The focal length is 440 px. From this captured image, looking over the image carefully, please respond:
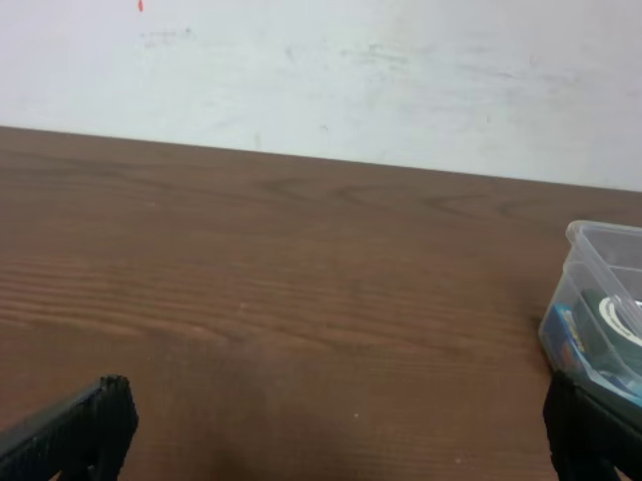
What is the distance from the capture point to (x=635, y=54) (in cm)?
52.7

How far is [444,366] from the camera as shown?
317 mm

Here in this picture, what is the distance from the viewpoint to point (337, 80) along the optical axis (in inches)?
21.58

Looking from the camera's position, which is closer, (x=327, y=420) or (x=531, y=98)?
(x=327, y=420)

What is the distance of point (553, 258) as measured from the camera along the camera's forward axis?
17.96 inches

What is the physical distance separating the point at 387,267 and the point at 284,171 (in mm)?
215

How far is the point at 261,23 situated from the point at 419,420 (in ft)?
1.516

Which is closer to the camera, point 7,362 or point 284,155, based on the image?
point 7,362

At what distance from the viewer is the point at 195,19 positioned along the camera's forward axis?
0.513 metres

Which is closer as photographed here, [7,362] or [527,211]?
[7,362]

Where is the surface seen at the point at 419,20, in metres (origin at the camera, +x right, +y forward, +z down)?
(0.117, 0.510, -0.261)

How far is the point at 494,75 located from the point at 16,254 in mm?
553

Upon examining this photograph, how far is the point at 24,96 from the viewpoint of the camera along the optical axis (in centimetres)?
56.3

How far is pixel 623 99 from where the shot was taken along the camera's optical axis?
1.826ft

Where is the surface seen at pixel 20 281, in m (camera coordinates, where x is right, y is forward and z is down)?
(-0.236, 0.344, 0.032)

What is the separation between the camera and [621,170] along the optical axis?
60.9cm

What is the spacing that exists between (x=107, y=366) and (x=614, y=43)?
642mm

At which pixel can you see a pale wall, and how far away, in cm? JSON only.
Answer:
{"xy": [327, 67], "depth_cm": 53.9}
